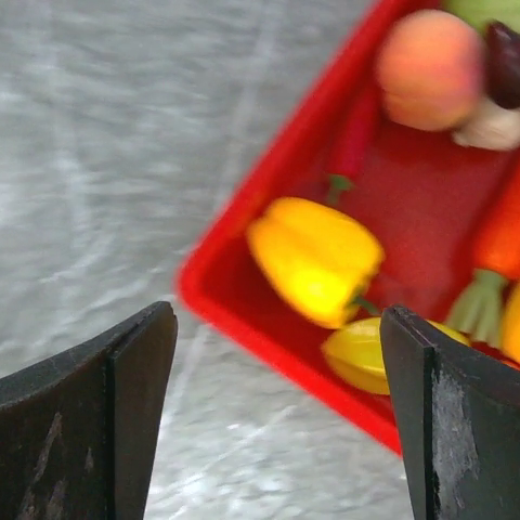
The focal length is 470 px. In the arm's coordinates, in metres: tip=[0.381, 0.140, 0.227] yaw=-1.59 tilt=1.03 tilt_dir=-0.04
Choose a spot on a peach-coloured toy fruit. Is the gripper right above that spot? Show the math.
Peach-coloured toy fruit: pixel (430, 54)
Spot straight below the gripper: (281, 325)
Gap right in the image ≈ 0.100 m
Gap up in the image ≈ 0.177 m
Image right, in the arm's axes = (cos(yaw), sin(yaw)) = (cos(-1.59), sin(-1.59)) = (-0.019, -1.000)
Image up, in the arm's axes = (-sin(yaw), cos(yaw)) = (1.000, -0.019)
Move = gap right · image right + gap up · image up = 0.100 · (-0.019, -1.000) + 0.177 · (1.000, -0.019) = (0.175, -0.103) m
Target = tip + move = (0.381, 0.140) + (0.175, -0.103) = (0.556, 0.037) m
Length of the move = √(0.175² + (-0.103)²) = 0.203 m
Lined up (within 0.02 m)? 0.203 ≥ 0.02, so no
